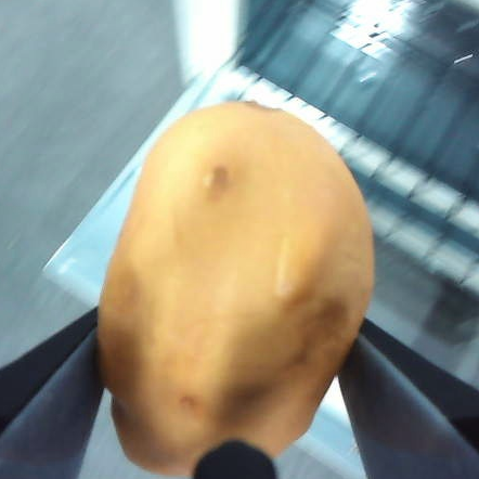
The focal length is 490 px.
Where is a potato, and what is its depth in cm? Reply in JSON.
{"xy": [235, 298], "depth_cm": 8.5}
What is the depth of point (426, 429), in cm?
8.6
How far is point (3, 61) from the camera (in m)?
0.381
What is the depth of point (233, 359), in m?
0.087
